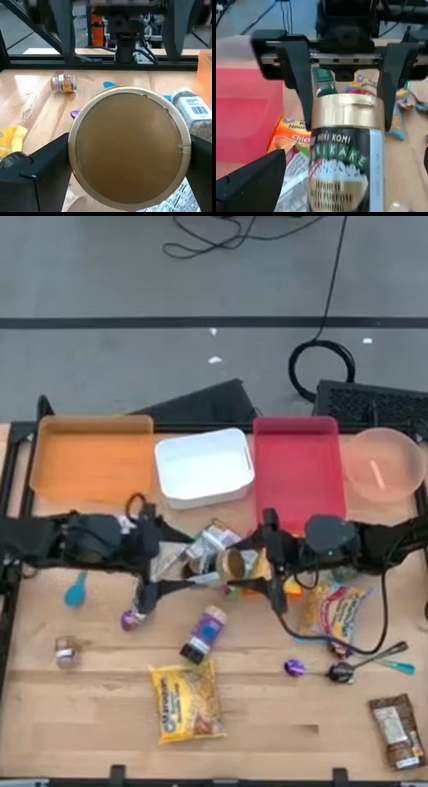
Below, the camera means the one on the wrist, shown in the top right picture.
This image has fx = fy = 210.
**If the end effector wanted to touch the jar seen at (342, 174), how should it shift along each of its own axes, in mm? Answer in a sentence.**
Measured from the fingertips in the gripper frame, the jar seen at (342, 174) lies 5 mm left, 26 mm down and 19 mm forward.

